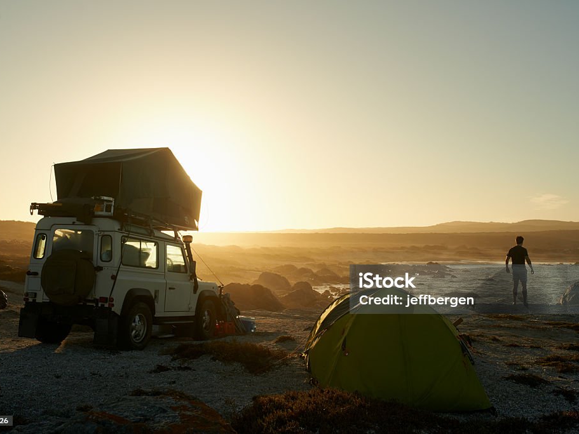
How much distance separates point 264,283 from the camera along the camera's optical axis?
39.4 m

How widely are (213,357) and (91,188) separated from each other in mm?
5324

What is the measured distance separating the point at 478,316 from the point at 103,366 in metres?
17.7

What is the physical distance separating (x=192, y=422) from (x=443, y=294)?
28934 mm

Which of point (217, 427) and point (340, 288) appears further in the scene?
point (340, 288)

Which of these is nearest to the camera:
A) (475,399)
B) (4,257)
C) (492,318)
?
(475,399)

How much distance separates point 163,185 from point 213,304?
4249 mm

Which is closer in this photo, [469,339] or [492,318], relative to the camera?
[469,339]

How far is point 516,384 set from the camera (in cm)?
932

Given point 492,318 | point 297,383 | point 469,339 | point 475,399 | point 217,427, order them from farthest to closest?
1. point 492,318
2. point 469,339
3. point 297,383
4. point 475,399
5. point 217,427

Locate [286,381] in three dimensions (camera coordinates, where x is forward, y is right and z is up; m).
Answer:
(9.25, -0.05, -3.35)

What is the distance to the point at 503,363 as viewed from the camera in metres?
11.3

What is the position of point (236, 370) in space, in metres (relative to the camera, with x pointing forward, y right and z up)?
(10.15, -1.18, -3.43)

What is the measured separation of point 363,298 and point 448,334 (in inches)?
70.6

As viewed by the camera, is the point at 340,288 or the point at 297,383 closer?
the point at 297,383

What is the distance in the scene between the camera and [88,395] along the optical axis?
773cm

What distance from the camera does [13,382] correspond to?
8.20 m

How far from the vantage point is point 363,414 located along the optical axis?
6.27 m

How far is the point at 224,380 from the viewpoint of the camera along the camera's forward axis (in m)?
9.26

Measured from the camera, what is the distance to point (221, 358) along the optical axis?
10.8m

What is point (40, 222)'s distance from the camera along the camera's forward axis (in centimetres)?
1111

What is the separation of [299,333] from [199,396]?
7818mm

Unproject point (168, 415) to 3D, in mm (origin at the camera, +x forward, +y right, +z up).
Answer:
(4837, -1288, -2122)
